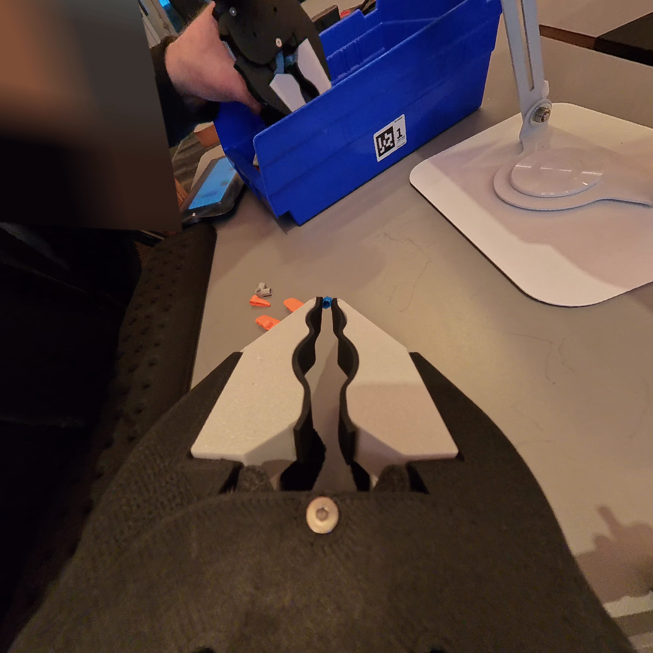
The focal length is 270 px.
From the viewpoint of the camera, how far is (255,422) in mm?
70

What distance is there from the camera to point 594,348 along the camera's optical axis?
0.157m

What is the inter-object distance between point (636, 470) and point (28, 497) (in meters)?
0.365

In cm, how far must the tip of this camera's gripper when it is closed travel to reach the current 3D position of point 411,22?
43.7

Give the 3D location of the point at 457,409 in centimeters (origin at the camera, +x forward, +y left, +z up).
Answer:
(7.5, -3.6, -2.3)

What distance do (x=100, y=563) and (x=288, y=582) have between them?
1.29 inches

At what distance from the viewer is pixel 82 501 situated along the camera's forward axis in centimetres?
19.2

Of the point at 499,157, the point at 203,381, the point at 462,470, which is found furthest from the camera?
the point at 499,157

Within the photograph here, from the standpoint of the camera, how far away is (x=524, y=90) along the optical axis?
238 mm

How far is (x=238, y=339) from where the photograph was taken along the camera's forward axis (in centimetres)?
25.8

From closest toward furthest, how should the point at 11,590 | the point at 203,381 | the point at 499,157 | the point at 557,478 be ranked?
the point at 203,381 → the point at 557,478 → the point at 11,590 → the point at 499,157

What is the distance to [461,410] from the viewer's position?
0.246ft

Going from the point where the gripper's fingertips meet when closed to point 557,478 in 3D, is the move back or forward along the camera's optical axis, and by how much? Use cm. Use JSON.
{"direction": "back", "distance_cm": 1.9}

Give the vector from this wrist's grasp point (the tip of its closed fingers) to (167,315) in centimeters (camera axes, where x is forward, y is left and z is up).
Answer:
(12.7, 16.3, -0.4)

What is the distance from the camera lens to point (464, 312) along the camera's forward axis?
19.7 cm

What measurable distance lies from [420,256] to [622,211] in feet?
0.446

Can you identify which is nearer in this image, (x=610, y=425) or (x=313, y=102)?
(x=610, y=425)

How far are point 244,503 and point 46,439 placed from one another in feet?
0.838

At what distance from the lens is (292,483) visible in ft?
0.566

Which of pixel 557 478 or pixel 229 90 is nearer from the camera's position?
pixel 557 478

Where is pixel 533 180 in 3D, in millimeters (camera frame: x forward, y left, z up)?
(225, -171, 120)

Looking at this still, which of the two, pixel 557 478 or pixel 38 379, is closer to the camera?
pixel 557 478

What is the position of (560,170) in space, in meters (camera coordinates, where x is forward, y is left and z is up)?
(0.221, -0.188, 0.125)

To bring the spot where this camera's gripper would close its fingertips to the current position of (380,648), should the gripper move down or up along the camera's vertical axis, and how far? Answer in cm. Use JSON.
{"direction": "down", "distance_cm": 5.8}

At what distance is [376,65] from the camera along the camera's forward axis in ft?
0.792

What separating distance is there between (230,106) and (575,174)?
1.318 ft

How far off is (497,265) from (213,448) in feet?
0.726
